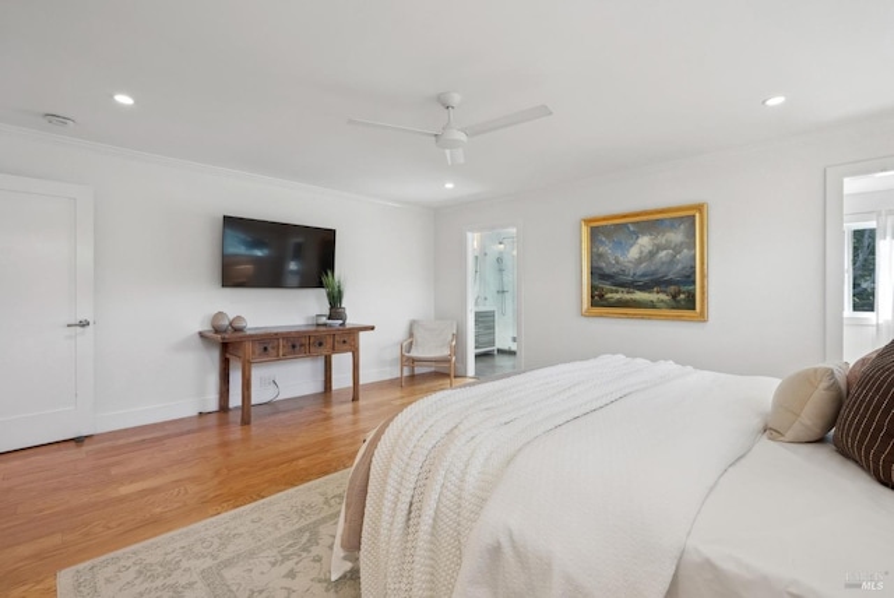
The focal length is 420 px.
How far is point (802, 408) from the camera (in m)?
1.495
